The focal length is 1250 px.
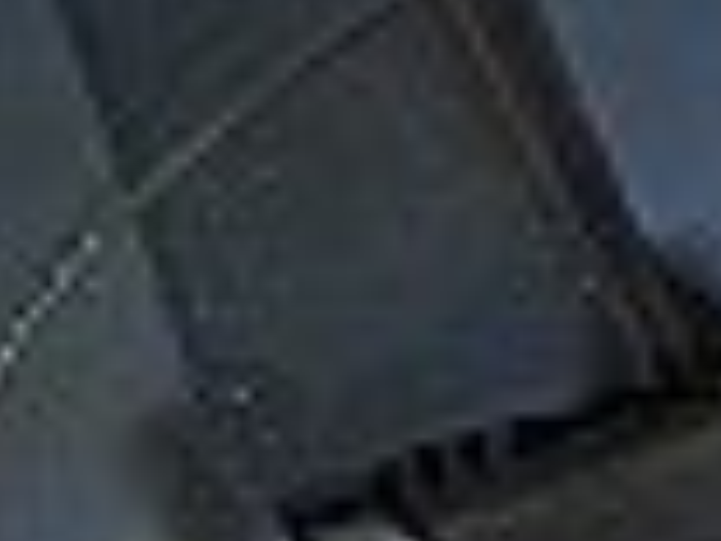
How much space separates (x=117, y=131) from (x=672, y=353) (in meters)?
0.235

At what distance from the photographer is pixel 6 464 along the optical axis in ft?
1.311

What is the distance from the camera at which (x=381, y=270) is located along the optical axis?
500 mm

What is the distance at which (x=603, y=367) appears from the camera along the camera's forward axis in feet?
1.686

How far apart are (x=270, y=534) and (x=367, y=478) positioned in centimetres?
8.7

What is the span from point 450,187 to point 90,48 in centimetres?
15.8

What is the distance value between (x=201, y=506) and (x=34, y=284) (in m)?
0.096

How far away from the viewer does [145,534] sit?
0.407m

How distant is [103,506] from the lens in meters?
0.406

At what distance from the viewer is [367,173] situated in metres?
0.516

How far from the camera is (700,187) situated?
1.726ft

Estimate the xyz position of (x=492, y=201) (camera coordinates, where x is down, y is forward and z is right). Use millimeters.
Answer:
(-28, 528, 53)

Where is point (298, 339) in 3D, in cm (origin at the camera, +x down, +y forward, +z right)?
(2.7, 47.7, -2.5)

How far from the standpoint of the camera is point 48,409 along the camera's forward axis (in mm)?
410

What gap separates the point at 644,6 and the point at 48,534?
33.0cm

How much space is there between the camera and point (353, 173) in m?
0.514

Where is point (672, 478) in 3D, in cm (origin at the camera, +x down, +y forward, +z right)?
(6.4, 39.1, 9.4)
